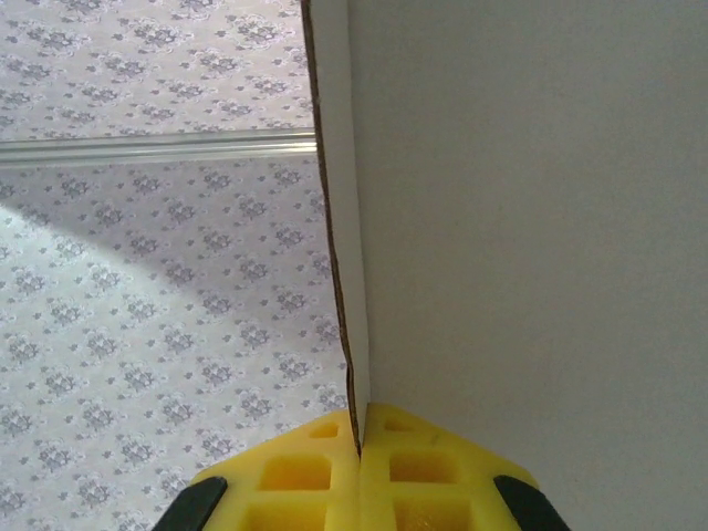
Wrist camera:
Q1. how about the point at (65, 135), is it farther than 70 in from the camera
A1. No.

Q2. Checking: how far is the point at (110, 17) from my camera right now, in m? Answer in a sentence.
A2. The depth of the point at (110, 17) is 0.517 m.

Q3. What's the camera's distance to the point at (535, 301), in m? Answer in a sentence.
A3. From the lens, the point at (535, 301) is about 0.097 m away.

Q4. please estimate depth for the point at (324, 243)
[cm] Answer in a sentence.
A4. Seen from the camera, the point at (324, 243) lies at a depth of 78.3 cm.

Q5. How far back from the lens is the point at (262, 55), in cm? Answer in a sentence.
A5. The range from the camera to the point at (262, 55) is 60.1 cm.

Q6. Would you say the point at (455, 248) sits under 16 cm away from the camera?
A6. Yes.

